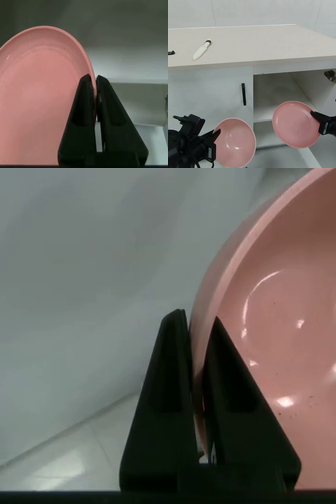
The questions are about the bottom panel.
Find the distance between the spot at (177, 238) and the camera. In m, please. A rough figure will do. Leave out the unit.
0.25

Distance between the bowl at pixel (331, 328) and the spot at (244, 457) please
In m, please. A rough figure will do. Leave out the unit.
0.13

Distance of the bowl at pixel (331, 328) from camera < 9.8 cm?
no

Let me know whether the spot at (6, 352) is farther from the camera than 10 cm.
yes

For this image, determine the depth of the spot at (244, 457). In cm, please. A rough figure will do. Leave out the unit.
7

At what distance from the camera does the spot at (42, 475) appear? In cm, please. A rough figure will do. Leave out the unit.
58

